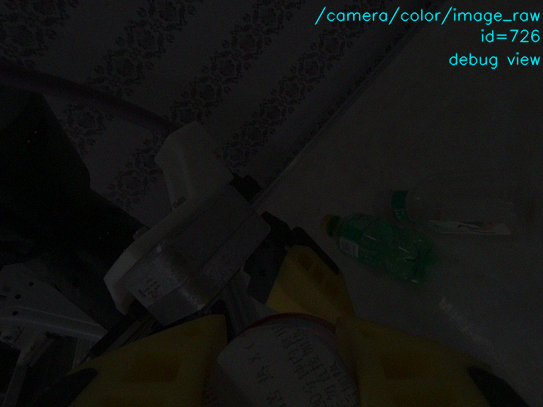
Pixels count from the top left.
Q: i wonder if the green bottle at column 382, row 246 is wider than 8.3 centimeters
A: no
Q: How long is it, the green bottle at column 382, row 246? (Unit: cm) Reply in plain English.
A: Looks like 14 centimeters.
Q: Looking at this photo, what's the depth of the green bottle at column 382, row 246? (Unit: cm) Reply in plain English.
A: Approximately 38 centimeters.
